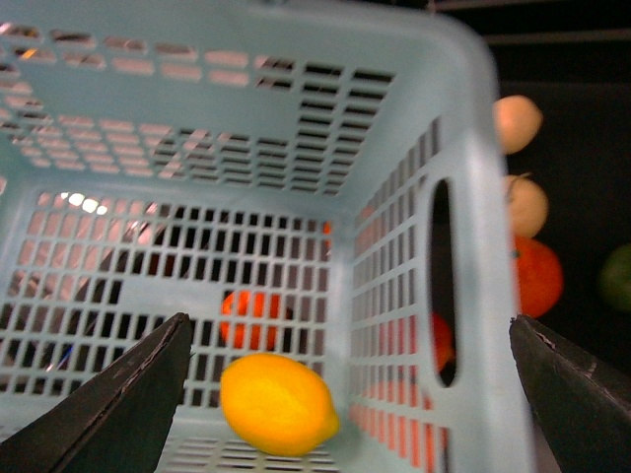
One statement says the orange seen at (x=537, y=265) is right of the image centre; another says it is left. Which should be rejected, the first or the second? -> the second
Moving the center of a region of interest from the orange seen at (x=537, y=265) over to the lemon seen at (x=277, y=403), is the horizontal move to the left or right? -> left
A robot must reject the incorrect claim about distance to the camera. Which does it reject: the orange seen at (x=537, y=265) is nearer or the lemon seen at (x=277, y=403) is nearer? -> the orange is nearer
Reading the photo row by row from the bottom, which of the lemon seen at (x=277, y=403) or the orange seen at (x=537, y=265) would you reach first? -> the lemon
